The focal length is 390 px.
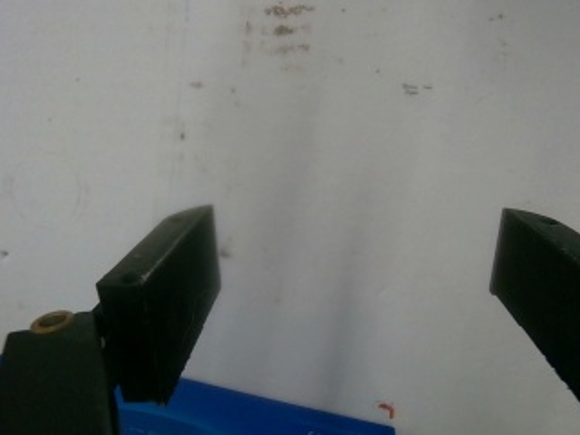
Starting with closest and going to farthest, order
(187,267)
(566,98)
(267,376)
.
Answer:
1. (187,267)
2. (566,98)
3. (267,376)

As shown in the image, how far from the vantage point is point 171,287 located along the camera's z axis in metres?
0.080

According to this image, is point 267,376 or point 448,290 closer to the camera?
point 448,290

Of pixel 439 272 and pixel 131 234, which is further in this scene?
pixel 131 234

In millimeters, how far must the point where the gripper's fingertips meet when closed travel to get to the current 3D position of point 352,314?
129

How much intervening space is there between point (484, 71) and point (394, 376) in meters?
0.180

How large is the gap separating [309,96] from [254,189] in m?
0.062

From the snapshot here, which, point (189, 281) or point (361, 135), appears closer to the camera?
point (189, 281)

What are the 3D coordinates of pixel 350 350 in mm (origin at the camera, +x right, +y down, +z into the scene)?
(36, 79, 231)

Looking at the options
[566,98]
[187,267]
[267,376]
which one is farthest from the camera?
[267,376]

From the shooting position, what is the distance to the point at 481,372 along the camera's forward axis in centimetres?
21.8

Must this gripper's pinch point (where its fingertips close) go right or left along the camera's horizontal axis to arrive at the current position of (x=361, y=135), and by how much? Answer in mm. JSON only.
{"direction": "right", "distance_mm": 23}

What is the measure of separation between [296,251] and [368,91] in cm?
10.1

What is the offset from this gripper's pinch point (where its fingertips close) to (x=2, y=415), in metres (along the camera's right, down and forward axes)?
(-0.054, 0.018, -0.060)

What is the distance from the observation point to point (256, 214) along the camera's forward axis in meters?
0.237

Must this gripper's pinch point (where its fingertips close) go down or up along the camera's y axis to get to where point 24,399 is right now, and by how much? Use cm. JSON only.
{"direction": "down", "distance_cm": 1.7}

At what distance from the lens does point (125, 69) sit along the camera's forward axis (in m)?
0.248

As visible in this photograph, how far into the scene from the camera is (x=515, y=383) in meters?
0.214

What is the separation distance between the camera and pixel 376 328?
22.8cm

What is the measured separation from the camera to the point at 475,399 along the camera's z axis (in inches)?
8.62

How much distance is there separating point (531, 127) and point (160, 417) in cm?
25.3

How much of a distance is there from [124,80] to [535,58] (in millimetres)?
238

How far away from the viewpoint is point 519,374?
8.41 inches

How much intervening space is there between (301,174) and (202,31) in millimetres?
104

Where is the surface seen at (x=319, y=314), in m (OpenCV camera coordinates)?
(0.018, 0.058, 0.233)

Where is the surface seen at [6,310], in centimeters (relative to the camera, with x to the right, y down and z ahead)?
(-19.0, 6.3, 27.7)

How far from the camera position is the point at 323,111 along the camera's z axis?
0.741ft
